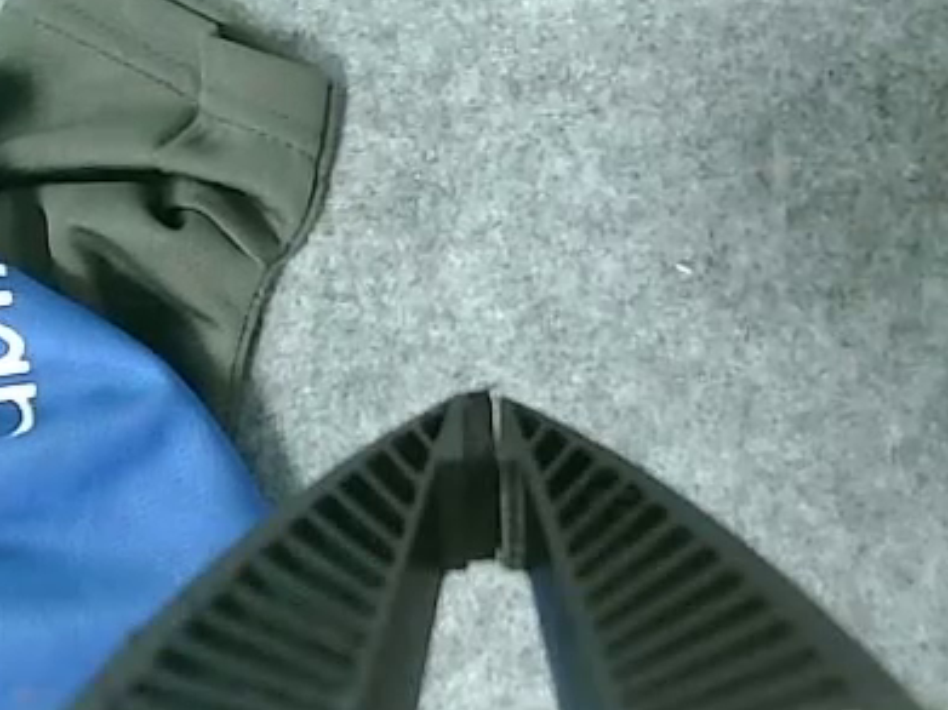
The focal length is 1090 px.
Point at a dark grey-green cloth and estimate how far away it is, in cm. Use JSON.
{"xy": [141, 158], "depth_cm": 22.0}
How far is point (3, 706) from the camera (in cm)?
20.0
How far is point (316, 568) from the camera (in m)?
0.096
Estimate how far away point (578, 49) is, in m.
0.228
